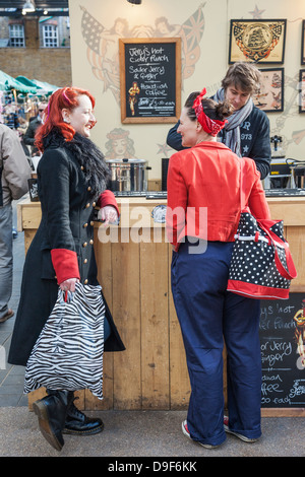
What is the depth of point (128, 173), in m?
3.891
